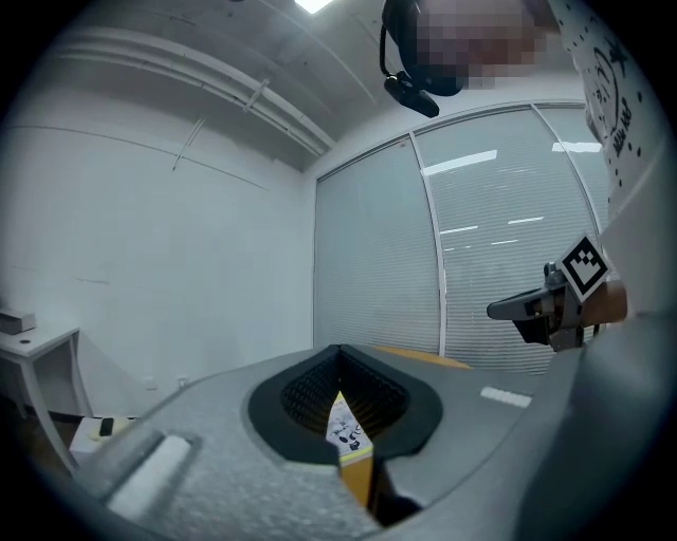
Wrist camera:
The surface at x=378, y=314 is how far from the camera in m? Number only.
1.10
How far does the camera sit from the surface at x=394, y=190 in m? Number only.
1.14
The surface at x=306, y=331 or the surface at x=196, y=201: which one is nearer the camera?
surface at x=196, y=201
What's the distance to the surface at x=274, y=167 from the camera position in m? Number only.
1.66
